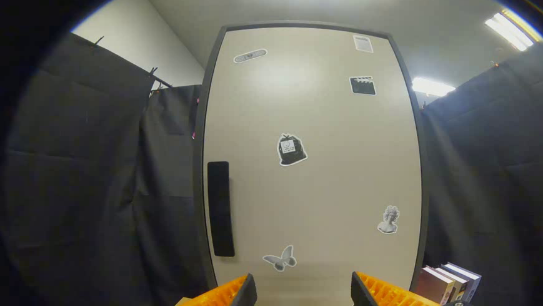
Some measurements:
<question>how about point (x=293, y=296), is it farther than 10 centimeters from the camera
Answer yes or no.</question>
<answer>Yes</answer>
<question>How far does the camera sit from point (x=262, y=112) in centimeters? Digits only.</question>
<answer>29.9</answer>
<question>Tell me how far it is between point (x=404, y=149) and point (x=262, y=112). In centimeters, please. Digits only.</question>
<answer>22.5</answer>
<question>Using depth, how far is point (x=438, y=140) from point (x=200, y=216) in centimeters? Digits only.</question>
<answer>108.1</answer>
